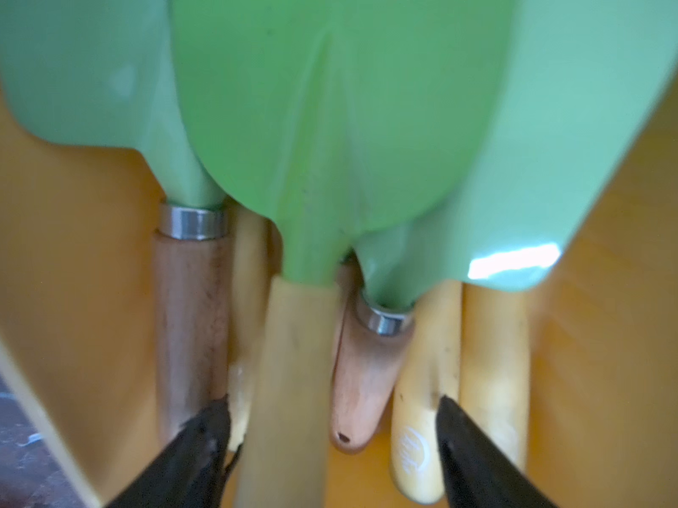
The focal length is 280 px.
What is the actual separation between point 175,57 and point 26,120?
1.33 inches

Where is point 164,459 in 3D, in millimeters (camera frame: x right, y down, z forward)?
(-42, 47, 68)

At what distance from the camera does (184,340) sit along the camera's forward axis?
78 millimetres

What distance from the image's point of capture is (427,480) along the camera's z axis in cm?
10.6

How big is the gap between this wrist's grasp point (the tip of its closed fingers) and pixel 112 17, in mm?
112

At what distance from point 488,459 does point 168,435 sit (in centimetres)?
9.1

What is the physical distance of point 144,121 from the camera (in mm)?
65

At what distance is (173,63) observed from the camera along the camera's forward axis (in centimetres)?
6.0

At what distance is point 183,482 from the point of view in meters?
0.07

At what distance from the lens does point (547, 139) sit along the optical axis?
5.6 centimetres

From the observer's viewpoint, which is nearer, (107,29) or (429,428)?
(107,29)

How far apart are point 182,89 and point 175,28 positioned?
10 millimetres

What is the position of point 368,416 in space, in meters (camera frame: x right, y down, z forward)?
(0.011, 0.056, 0.105)

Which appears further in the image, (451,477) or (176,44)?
(451,477)

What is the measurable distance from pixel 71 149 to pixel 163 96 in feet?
0.09

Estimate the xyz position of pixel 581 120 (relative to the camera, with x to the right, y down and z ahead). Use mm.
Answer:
(45, -23, 54)

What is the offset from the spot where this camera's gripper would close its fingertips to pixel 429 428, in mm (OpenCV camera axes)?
(34, 7, 4)

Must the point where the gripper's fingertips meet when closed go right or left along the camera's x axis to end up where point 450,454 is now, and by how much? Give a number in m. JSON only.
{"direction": "right", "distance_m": 0.035}

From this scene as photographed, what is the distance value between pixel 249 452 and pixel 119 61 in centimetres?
8.4

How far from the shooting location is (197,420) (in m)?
0.08

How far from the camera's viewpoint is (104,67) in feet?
0.19

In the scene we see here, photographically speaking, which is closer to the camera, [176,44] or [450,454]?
[176,44]

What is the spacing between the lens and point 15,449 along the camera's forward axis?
19.8 centimetres
